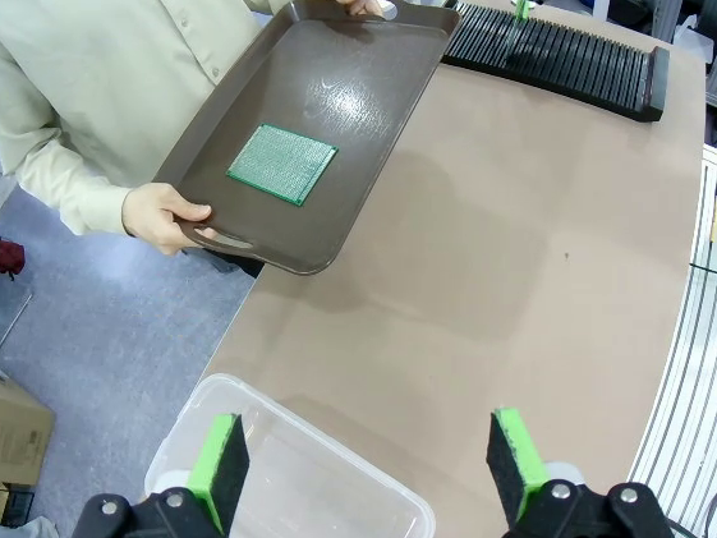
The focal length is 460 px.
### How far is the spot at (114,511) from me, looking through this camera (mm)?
About 83 millimeters.

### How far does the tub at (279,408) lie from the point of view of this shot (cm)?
About 50.5 centimeters.

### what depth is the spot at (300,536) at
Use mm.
About 526 millimeters.

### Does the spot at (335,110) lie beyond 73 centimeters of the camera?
No.

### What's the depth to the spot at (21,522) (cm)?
About 144.0 centimeters.

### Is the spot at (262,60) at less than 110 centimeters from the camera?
Yes.

